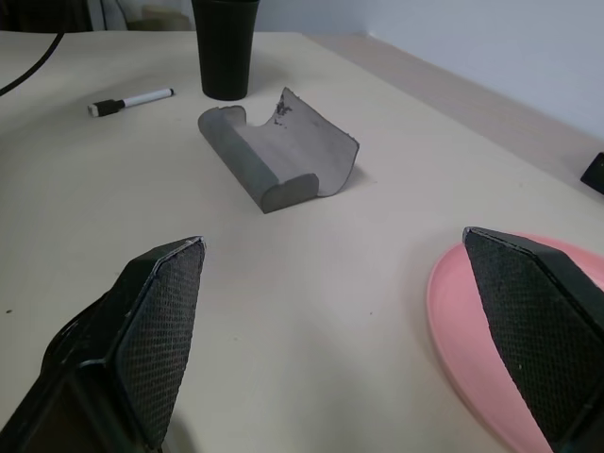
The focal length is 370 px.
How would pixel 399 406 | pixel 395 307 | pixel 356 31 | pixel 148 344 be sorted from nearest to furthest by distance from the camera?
1. pixel 148 344
2. pixel 399 406
3. pixel 395 307
4. pixel 356 31

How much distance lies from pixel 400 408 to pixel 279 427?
0.07 metres

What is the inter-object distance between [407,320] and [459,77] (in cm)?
61.6

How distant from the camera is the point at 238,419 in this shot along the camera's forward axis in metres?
0.19

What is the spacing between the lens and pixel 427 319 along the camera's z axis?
0.25 meters

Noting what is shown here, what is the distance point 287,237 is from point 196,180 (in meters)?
0.11

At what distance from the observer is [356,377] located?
21.4 centimetres

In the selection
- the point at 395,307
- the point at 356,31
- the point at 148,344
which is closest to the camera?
the point at 148,344

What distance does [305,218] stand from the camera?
32.1 cm

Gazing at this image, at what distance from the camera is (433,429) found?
19.7 centimetres

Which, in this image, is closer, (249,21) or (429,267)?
(429,267)

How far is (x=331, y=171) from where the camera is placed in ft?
1.24

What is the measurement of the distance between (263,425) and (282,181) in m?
0.19

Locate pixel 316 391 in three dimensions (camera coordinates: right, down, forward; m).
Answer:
(0.011, 0.091, 0.205)

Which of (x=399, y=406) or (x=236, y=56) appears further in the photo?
(x=236, y=56)

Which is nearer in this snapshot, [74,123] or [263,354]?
[263,354]

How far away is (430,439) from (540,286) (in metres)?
0.16

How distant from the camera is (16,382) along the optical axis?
0.19 m

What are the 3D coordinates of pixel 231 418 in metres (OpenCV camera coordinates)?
(-0.034, 0.098, 0.189)

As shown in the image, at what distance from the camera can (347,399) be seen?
20.3cm

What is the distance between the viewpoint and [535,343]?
0.07 metres

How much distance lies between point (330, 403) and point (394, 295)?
0.306 ft

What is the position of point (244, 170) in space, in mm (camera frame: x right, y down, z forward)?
(-47, -51, 336)
